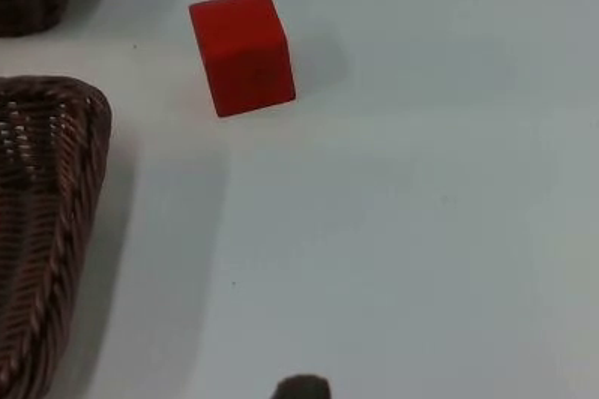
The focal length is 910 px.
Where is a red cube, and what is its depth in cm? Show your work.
Position in the image: (239, 30)
Edges: (203, 62), (286, 41)
Size in the image = √((286 − 203)² + (62 − 41)²) = 86 px
Actual size ≈ 4.8 cm
Depth = focal length × actual size ÷ size in the image = 910 × 4.8 ÷ 86 = 50.8 cm
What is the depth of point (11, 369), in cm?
37.1
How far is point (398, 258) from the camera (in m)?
0.473
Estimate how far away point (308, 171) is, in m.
0.515
